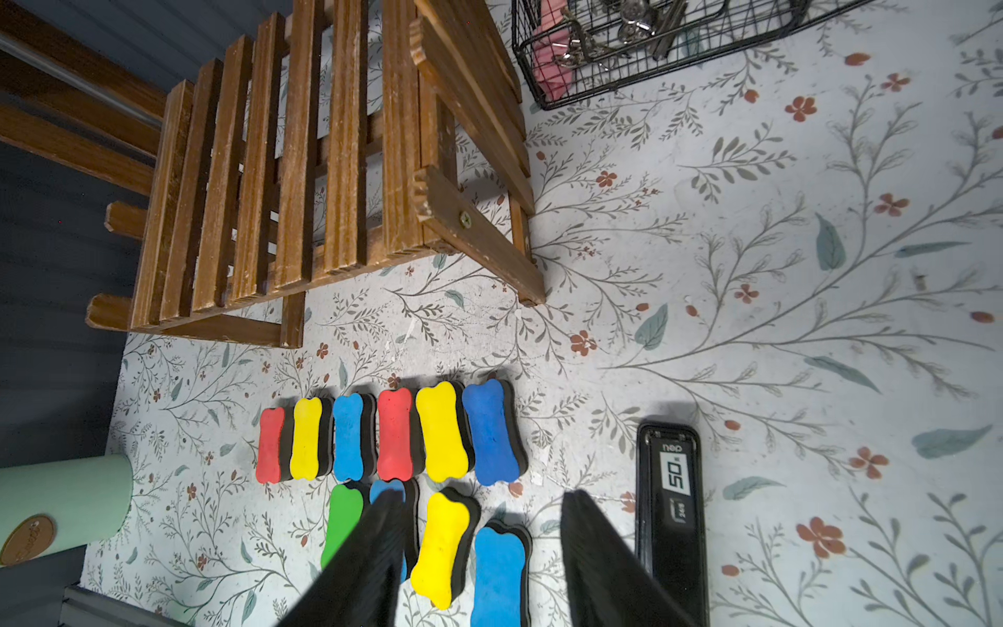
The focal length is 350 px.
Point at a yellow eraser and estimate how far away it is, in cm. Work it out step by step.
Position in the image: (436, 401)
Opposite edges: (423, 435), (468, 428)
Span in the image = √((468 - 423)² + (435 - 428)²) = 46 px
Real span ≈ 3.9 cm
Depth = focal length · real span / span in the image = 350 · 3.9 / 46 = 29.7 cm
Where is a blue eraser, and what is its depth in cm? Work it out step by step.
Position in the image: (503, 462)
Opposite edges: (471, 436), (517, 427)
Span in the image = √((517 - 471)² + (436 - 427)²) = 47 px
Real span ≈ 3.6 cm
Depth = focal length · real span / span in the image = 350 · 3.6 / 47 = 26.8 cm
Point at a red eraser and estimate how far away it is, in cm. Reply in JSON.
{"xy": [402, 447], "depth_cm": 30.2}
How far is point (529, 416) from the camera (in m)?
0.281
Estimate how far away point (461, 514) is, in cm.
27.1
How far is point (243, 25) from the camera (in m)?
0.526
